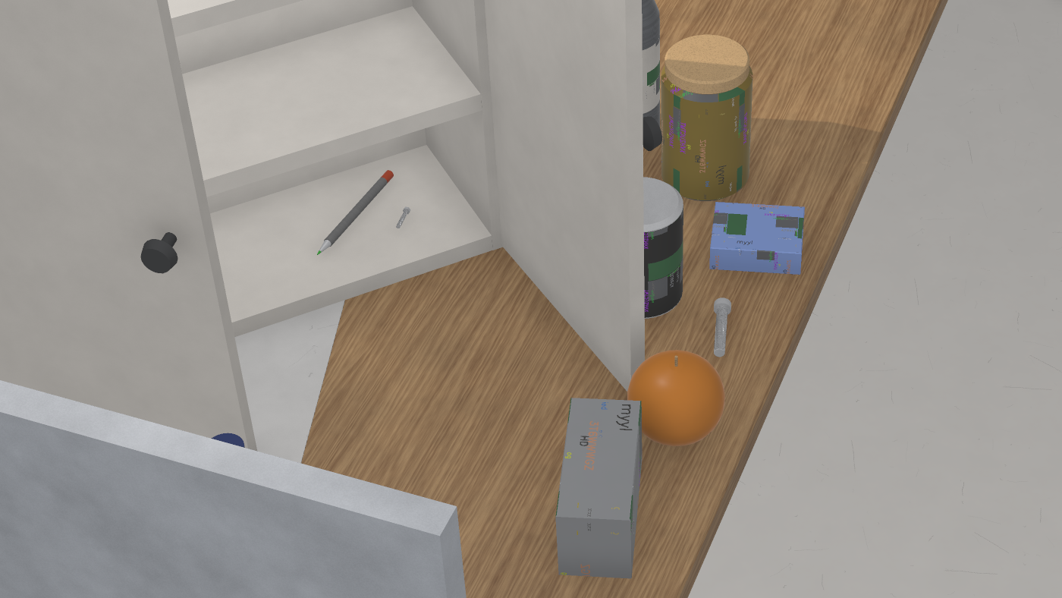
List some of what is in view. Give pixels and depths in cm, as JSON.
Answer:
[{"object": "pen", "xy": [356, 210], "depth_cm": 186.2}, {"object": "jar", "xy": [706, 117], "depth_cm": 181.7}]

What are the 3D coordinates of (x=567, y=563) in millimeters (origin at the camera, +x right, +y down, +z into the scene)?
(29, 207, 1545)

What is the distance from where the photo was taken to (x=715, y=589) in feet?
7.780

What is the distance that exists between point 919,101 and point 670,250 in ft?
4.775

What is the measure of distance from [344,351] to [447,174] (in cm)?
24.0

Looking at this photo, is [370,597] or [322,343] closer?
[370,597]

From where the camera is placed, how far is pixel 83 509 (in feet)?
3.425

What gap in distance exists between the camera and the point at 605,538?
1.520 m

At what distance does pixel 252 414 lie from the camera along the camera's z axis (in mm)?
1703

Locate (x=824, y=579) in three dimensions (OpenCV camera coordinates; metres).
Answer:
(0.353, 0.337, 2.375)

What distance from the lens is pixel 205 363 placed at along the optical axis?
1.576 m

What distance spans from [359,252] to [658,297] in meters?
0.286

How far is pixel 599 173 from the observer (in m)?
1.580

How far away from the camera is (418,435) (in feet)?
5.502

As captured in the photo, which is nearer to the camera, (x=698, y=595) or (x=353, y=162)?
(x=353, y=162)

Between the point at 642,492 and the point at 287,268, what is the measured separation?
0.417 metres

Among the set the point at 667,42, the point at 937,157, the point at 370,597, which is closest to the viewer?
the point at 370,597

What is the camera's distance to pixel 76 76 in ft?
4.613
